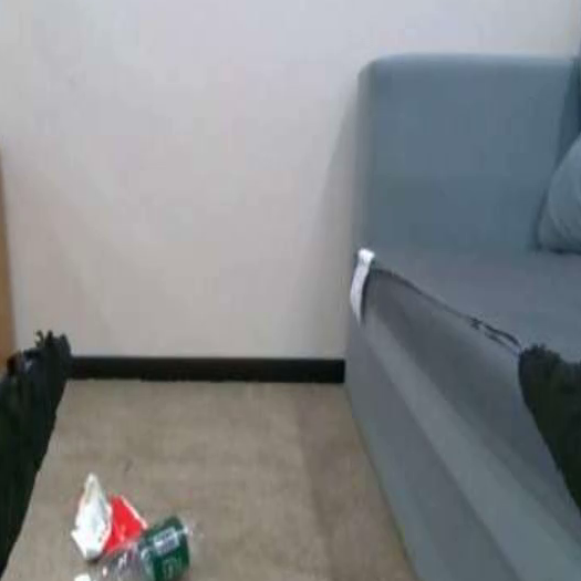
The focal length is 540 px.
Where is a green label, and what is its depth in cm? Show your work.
Location: (166, 548)
Edge pixels: (143, 561), (189, 546)
Size in pixels = sqrt((189 - 143)**2 + (561 - 546)**2) = 48 px
True size ~ 6.2 cm
Depth = focal length * true size / size in pixels = 540 * 6.2 / 48 = 69.8 cm
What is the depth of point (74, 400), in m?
1.262
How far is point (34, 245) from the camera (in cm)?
130.1
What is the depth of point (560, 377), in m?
0.109
